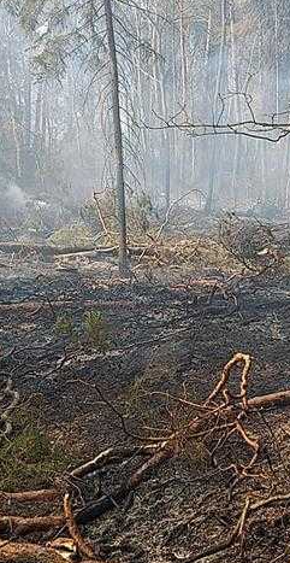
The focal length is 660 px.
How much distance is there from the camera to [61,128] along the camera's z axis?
44.0 m

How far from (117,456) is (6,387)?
2.04m

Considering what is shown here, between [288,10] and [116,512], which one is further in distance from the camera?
[288,10]

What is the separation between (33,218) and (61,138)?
19.5 meters

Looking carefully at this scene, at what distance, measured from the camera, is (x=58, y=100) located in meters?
45.9

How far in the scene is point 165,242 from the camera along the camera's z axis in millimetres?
16459

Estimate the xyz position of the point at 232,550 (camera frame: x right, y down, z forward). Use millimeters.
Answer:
(534, 1630, 3966)

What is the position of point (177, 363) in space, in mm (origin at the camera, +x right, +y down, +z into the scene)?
(379, 946, 7604)

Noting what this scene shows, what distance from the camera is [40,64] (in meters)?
15.6

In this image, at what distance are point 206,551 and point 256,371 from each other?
11.6 ft

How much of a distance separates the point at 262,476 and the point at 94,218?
15658 millimetres

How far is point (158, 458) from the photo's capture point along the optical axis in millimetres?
5025

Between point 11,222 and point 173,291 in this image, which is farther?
point 11,222

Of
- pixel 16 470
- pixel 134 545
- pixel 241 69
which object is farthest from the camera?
pixel 241 69

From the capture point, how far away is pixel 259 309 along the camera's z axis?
10308 mm

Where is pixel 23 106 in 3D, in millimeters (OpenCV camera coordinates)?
(-6474, -9344, 35824)

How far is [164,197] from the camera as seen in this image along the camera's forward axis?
118 ft

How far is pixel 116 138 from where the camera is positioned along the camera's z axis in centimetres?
1458

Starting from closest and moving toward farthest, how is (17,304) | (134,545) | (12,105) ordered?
1. (134,545)
2. (17,304)
3. (12,105)

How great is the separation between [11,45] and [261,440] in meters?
34.2

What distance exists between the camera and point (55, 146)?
121 feet

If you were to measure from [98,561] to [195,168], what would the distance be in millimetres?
38851
